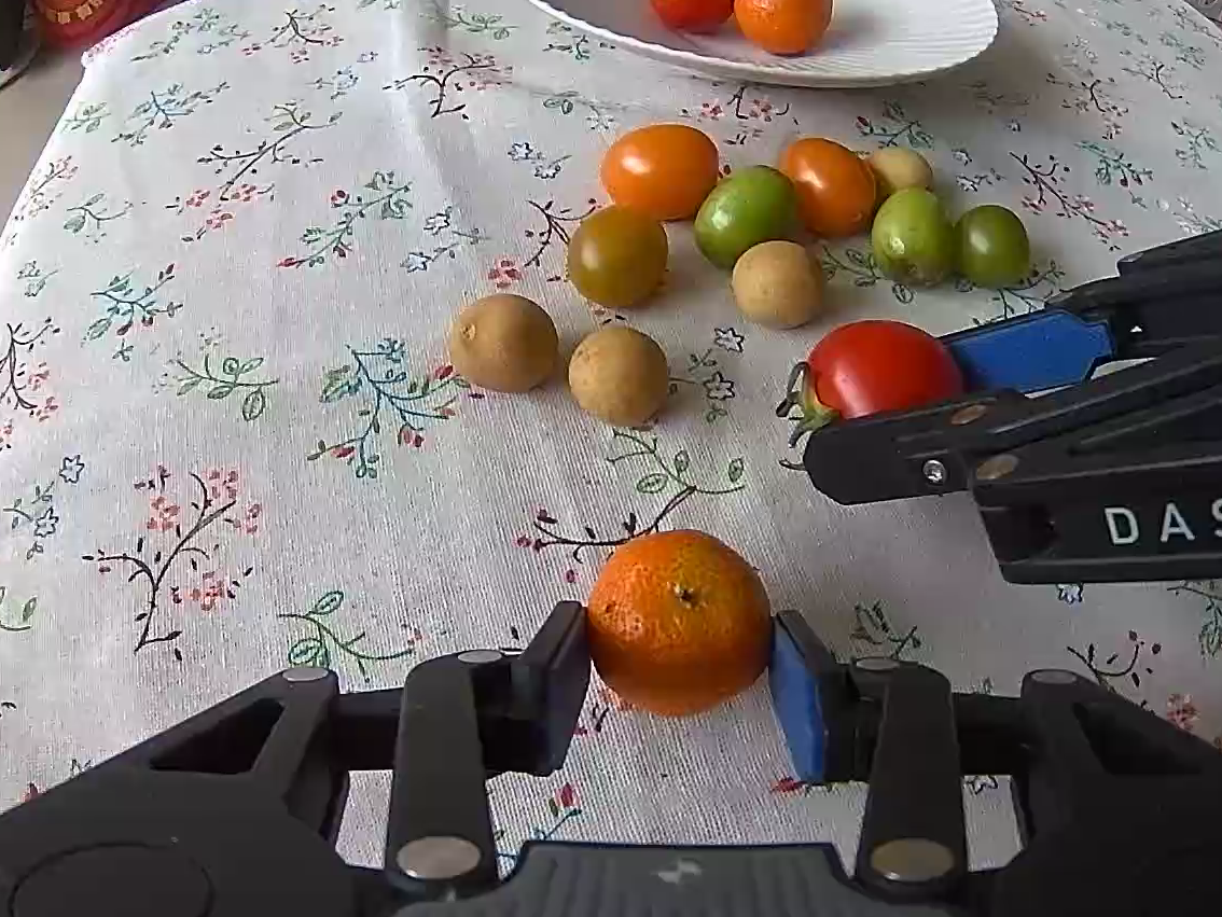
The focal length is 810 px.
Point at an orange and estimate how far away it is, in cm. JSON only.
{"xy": [680, 619], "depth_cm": 13.8}
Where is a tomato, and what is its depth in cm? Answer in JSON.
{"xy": [662, 171], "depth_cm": 23.7}
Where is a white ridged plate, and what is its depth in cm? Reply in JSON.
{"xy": [914, 16], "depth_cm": 30.9}
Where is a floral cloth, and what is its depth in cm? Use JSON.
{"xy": [207, 458], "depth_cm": 19.1}
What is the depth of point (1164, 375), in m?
0.106
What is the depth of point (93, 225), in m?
0.238
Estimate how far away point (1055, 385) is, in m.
0.171
